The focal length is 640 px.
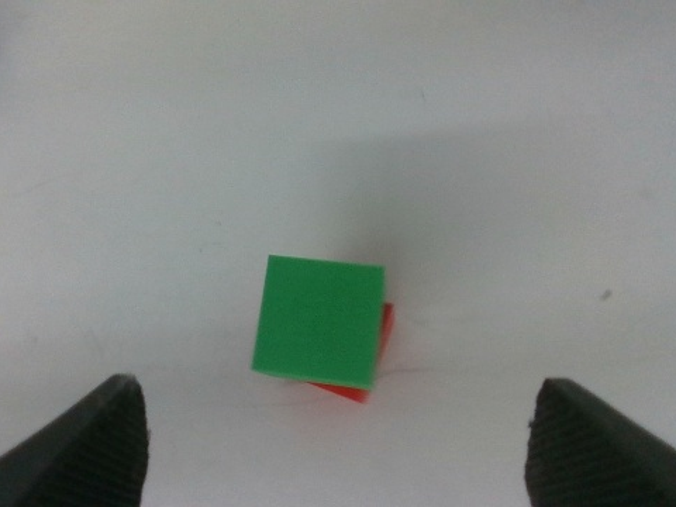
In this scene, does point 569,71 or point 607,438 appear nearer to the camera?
point 607,438

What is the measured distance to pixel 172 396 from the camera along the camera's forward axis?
372 mm

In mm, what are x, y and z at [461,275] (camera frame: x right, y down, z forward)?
(71, 13, 373)

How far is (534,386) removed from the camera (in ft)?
1.167

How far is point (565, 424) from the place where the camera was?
4.16 inches

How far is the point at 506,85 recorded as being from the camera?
40.0cm

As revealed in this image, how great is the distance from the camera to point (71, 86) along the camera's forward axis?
0.411 meters

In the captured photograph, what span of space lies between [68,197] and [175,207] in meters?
0.070

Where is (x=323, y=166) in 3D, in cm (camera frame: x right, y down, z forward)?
(-0.9, -5.3, 38.9)

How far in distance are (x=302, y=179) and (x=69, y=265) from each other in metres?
0.154

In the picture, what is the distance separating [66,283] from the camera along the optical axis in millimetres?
388

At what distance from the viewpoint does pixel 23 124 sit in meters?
0.409

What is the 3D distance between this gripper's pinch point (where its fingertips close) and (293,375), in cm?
14.7

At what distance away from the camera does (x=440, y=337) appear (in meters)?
0.366

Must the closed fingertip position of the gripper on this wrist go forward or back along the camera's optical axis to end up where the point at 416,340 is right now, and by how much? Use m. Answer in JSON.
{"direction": "forward", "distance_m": 0.248}

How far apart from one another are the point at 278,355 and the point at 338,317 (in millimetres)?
30

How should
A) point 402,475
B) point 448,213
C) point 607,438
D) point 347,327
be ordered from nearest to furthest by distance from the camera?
point 607,438 → point 347,327 → point 402,475 → point 448,213

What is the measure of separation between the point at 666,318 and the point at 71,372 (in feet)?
1.126

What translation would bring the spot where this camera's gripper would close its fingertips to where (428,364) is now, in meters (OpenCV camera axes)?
(0.051, 0.031, 0.244)

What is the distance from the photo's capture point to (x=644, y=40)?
398 millimetres

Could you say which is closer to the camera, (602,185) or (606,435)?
(606,435)

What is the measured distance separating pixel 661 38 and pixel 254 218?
0.269 m

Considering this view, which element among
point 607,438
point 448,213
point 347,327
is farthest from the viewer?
point 448,213

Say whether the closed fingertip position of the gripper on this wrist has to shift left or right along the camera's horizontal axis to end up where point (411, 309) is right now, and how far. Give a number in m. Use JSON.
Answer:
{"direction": "right", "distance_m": 0.043}

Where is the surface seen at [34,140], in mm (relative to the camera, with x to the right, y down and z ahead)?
(-198, -74, 407)

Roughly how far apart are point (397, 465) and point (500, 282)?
118 millimetres

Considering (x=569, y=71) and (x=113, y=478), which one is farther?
(x=569, y=71)
